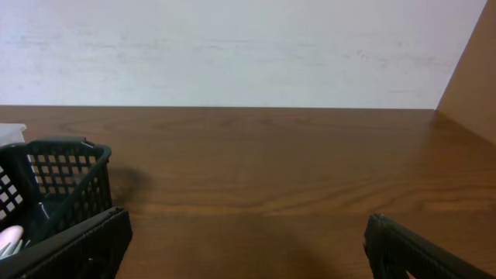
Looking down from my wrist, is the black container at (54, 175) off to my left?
Yes.
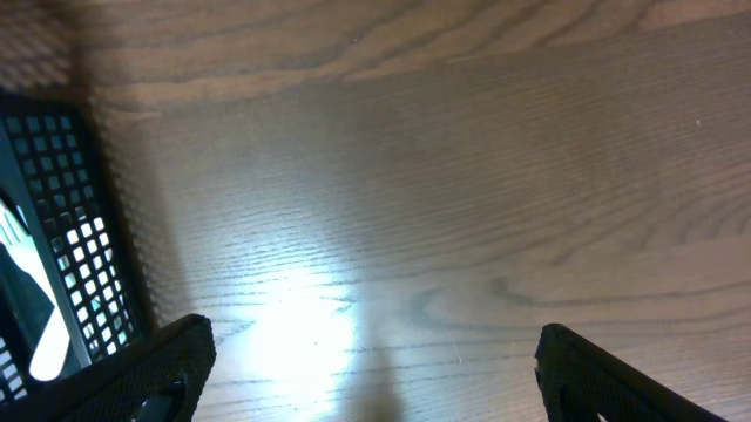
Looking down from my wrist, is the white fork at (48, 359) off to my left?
Yes.
